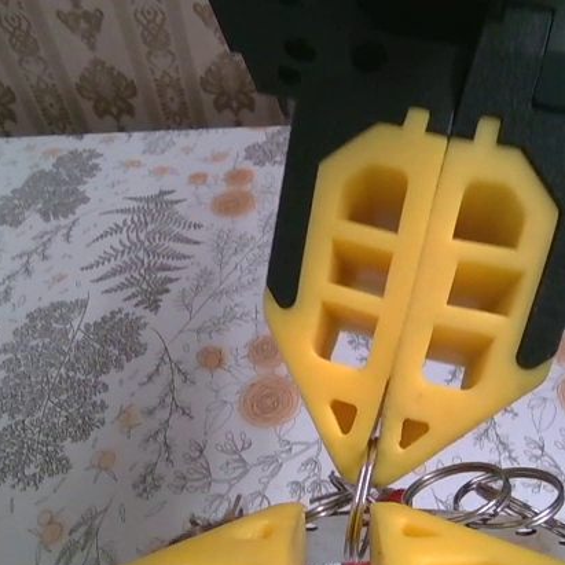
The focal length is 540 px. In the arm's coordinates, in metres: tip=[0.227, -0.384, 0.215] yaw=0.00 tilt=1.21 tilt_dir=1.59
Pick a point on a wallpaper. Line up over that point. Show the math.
Wallpaper: pixel (90, 391)
Where the gripper would land: below the picture
Error right in the picture: about -0.175 m
Error up in the picture: about 0.176 m
Picture right, in the arm's axes = (cos(yaw), sin(yaw)) = (cos(0.00), sin(0.00)) = (1.000, 0.000)
Picture up, in the arm's axes = (-sin(yaw), cos(yaw)) = (0.000, 1.000)
Move = error right * picture right + error up * picture up = -0.175 * (1.000, 0.000) + 0.176 * (0.000, 1.000) = (-0.175, 0.176) m
Target = tip + move = (0.227, -0.384) + (-0.175, 0.176) = (0.052, -0.208) m
Length of the move = sqrt((-0.175)^2 + 0.176^2) = 0.248 m
Lined up before moving (within 0.02 m)? 0.248 >= 0.02, so no
